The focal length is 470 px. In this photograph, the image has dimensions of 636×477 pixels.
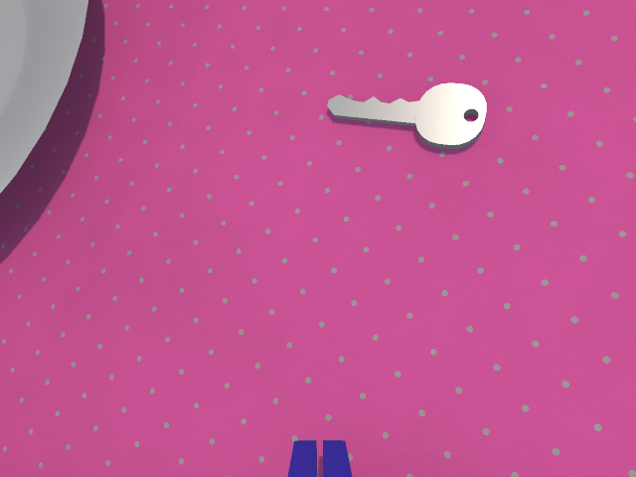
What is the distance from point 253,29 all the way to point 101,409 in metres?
0.135

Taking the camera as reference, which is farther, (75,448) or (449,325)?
(75,448)

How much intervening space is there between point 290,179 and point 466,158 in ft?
0.172

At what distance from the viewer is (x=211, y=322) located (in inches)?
5.55

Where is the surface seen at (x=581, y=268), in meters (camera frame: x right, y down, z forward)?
(0.066, 0.008, 0.117)

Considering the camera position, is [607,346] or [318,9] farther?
[318,9]

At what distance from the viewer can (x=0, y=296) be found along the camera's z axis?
0.544 feet

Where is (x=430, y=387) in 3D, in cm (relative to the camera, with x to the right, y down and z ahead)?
(2.9, 3.8, 12.0)

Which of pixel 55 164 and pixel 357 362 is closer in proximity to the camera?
pixel 357 362

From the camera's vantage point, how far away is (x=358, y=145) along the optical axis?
141 mm

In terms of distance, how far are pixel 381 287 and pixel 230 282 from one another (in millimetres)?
46

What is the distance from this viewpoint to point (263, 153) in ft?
0.492

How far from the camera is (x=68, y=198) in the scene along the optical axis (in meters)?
0.168

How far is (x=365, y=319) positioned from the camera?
0.421 feet

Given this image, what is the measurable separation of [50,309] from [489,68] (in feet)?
0.528

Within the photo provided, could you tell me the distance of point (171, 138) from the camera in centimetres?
16.1

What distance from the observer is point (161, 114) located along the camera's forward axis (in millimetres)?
165
